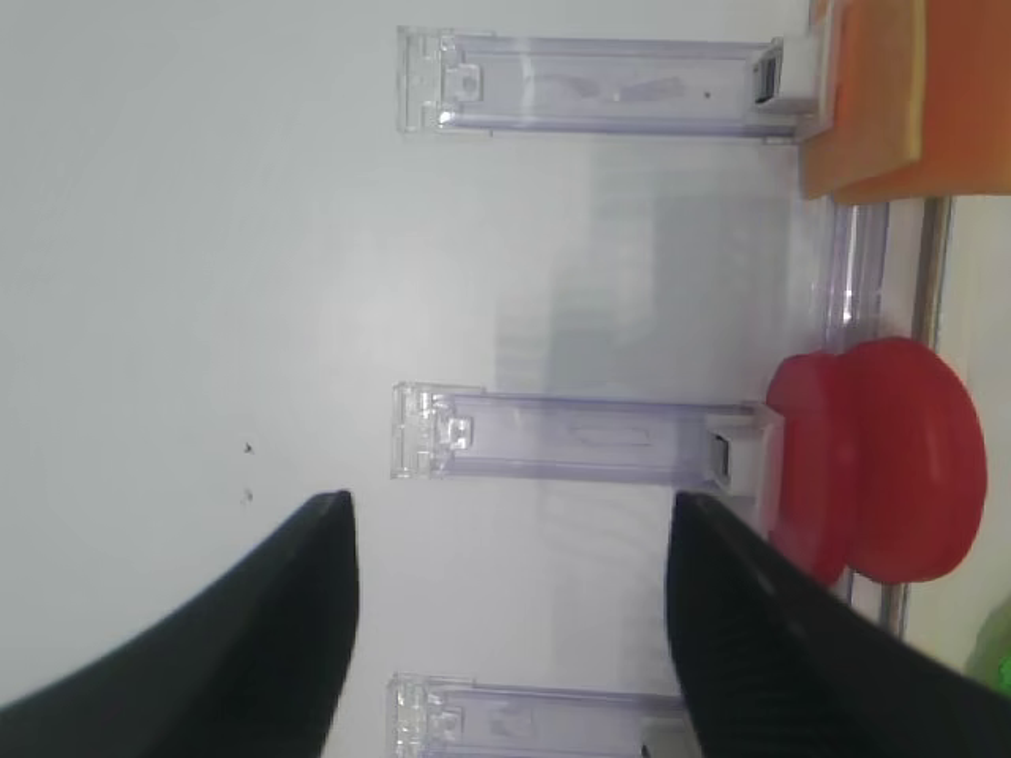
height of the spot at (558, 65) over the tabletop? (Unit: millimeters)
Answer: 0
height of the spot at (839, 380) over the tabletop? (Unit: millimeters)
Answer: 67
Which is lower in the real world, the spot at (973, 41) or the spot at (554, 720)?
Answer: spot at (554, 720)
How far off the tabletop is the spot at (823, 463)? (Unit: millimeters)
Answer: 76
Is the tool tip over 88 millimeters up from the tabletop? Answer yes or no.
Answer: Yes.
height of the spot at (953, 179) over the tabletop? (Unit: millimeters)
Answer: 76
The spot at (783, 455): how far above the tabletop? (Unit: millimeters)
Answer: 50
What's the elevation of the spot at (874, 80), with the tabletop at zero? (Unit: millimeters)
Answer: 70
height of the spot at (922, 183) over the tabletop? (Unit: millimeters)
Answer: 65
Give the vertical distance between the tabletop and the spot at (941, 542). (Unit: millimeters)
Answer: 77
